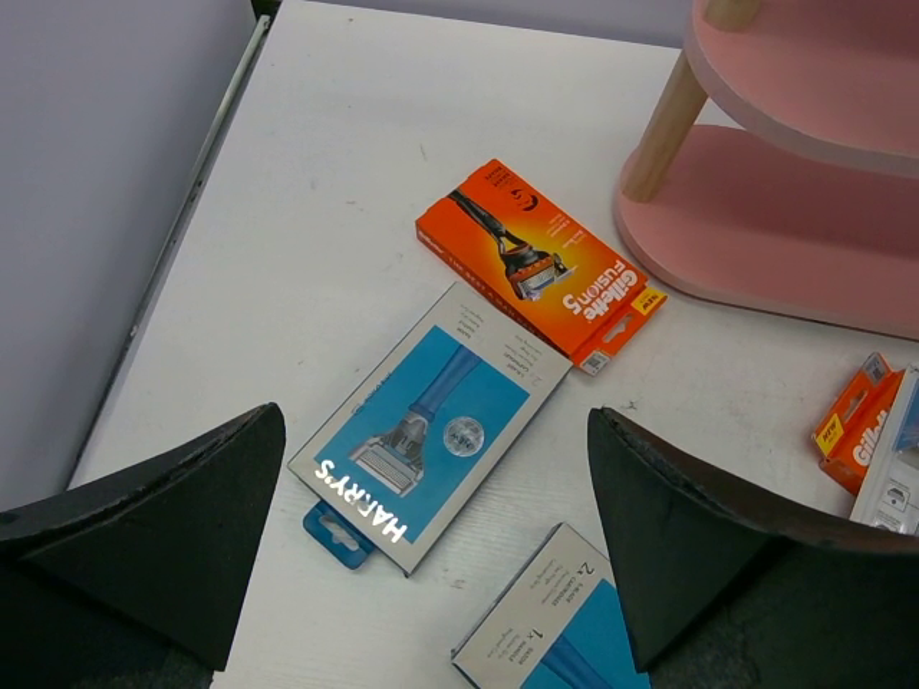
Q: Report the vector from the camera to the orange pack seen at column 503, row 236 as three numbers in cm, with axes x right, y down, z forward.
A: [3.9, -9.6, 47.2]
